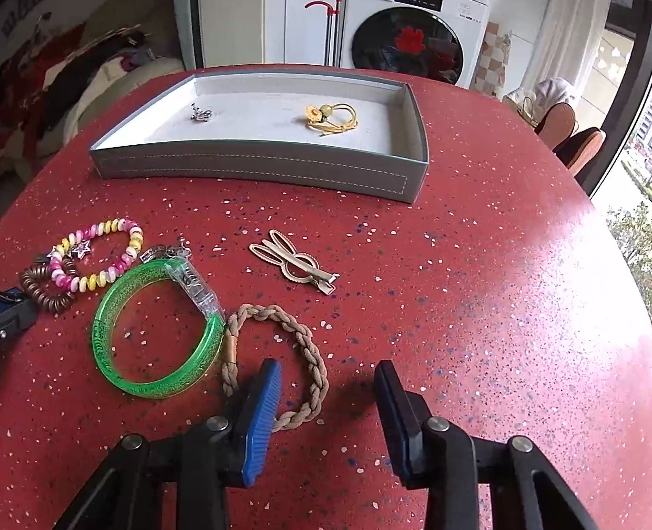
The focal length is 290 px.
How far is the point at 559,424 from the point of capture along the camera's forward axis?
107 mm

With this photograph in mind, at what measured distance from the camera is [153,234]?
0.17 metres

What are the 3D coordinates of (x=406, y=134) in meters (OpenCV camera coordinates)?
(0.079, -0.131, 0.263)

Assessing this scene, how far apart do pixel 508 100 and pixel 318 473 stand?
1.19 metres

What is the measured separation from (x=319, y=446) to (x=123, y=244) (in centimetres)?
17.8

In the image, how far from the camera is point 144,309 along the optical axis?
140 mm

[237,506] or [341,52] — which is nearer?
[237,506]

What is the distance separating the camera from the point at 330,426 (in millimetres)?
111

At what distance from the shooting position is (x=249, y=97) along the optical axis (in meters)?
0.32

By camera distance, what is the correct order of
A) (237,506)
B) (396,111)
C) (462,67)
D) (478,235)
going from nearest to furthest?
(237,506), (478,235), (396,111), (462,67)

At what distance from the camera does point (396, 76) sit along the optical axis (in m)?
0.45

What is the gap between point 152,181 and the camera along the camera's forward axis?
212 millimetres

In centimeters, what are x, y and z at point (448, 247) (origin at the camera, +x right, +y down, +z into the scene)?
(8.0, -1.3, 18.1)

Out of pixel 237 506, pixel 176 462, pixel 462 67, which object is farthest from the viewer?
pixel 462 67

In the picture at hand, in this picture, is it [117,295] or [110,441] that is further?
[117,295]

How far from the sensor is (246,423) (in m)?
0.07

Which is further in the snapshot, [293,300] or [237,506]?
[293,300]

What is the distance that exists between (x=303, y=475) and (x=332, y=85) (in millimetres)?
386

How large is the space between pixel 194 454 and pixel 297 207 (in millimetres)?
162

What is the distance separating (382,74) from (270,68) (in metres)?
0.20

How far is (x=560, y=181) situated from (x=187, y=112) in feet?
1.56

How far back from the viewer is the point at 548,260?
0.606 ft

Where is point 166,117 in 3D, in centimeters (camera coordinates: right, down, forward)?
(-19.5, -18.9, 29.2)
